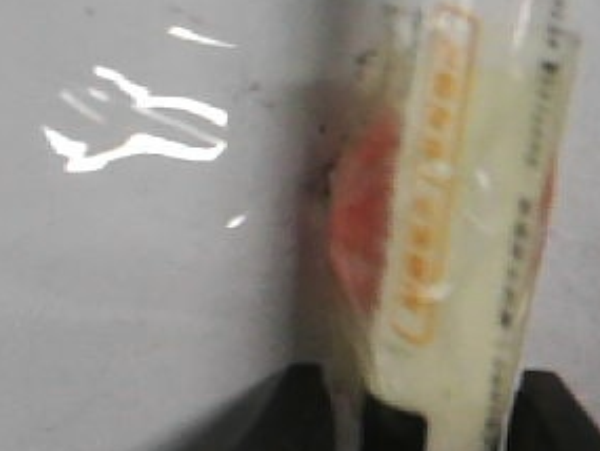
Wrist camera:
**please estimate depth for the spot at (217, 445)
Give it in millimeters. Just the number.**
125

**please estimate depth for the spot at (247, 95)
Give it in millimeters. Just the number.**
117

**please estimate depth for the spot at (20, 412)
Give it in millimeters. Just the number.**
117

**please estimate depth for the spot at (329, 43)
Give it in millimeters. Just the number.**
119

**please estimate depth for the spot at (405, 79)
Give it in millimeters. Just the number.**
106

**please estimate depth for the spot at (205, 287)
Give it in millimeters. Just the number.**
121

